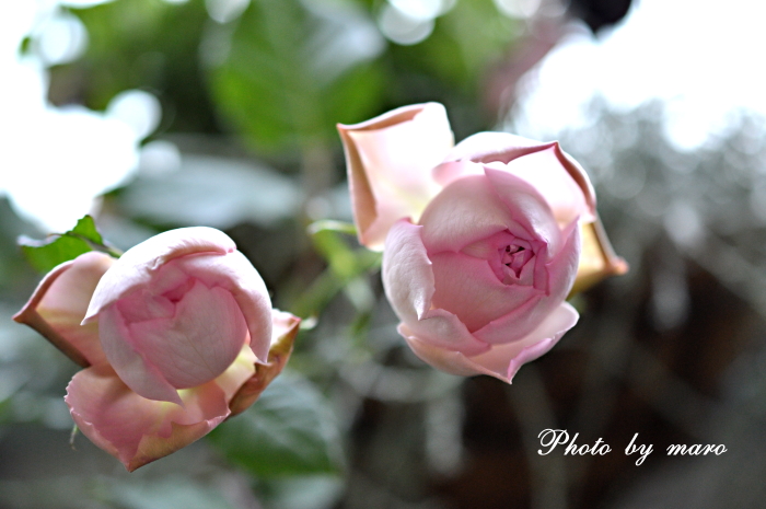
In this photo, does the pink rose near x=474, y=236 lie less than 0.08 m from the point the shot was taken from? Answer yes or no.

No

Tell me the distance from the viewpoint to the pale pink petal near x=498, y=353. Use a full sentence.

The pale pink petal near x=498, y=353 has a depth from the camera of 17.6 cm.

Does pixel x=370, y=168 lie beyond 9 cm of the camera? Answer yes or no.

Yes

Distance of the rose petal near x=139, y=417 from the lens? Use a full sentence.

Looking through the camera, the rose petal near x=139, y=417 is about 16.5 cm away.

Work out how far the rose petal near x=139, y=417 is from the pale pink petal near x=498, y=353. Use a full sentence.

The segment joining the rose petal near x=139, y=417 and the pale pink petal near x=498, y=353 has a length of 8.2 cm.

